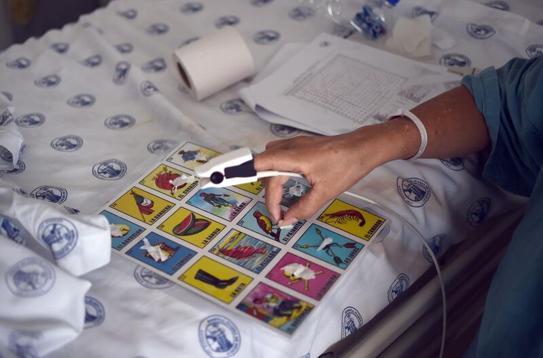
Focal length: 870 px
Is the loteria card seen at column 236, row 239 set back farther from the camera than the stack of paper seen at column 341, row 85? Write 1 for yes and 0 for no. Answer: 0
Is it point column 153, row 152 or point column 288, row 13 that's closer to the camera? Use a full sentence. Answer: When point column 153, row 152 and point column 288, row 13 are compared by distance to the camera, the closer is point column 153, row 152.
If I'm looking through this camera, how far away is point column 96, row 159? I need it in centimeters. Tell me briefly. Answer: The camera is separated from point column 96, row 159 by 102.5cm.
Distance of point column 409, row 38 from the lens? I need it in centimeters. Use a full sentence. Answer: As far as I can tell, point column 409, row 38 is 120.3cm from the camera.
